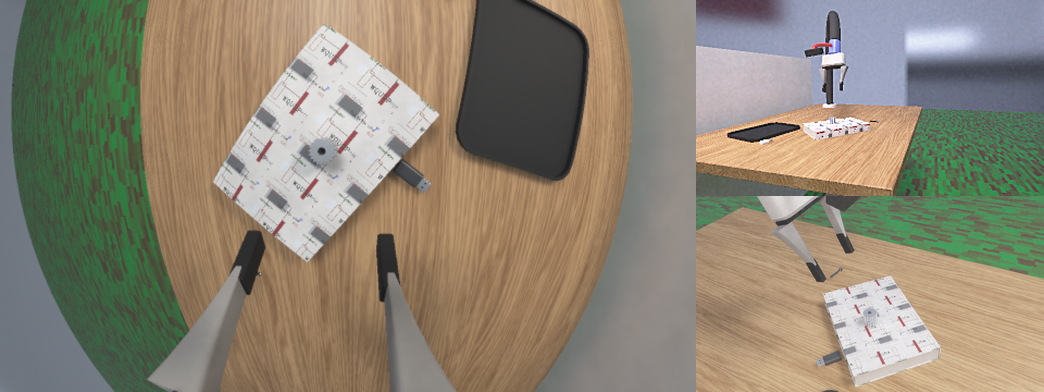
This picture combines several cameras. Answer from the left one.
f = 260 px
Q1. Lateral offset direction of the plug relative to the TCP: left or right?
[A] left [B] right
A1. B

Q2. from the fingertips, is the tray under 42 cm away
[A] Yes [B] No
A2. A

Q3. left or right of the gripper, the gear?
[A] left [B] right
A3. A

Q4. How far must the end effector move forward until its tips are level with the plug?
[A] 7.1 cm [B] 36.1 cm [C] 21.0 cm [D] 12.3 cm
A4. D

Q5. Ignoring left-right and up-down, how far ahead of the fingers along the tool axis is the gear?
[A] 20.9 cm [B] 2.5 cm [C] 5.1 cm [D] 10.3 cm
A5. D

